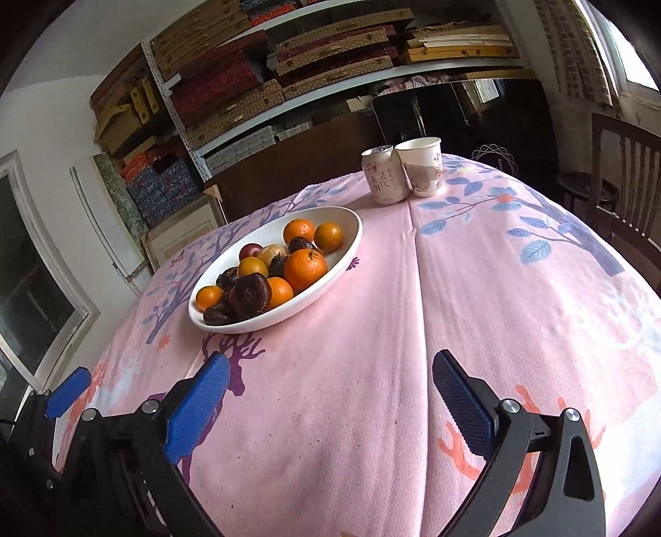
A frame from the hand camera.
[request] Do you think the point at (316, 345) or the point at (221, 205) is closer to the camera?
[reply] point at (316, 345)
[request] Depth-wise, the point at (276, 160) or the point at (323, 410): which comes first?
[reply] point at (323, 410)
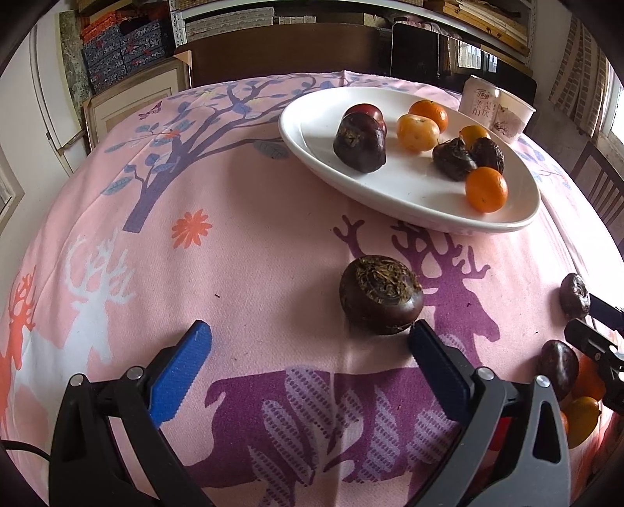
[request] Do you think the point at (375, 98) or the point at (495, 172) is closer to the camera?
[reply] point at (495, 172)
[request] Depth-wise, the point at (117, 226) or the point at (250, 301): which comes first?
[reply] point at (250, 301)
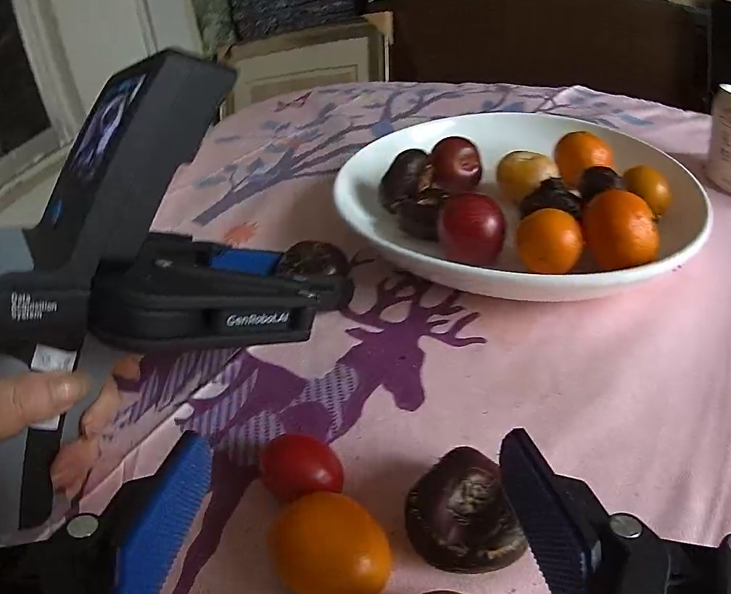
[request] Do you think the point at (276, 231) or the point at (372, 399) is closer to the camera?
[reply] point at (372, 399)
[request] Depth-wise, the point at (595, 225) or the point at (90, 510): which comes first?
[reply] point at (90, 510)
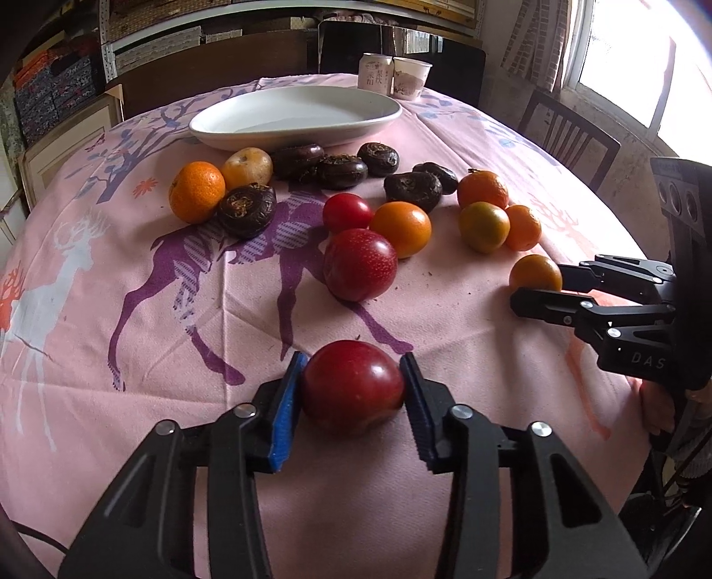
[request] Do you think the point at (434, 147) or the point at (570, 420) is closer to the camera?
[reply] point at (570, 420)
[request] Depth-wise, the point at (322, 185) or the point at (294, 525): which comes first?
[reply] point at (294, 525)
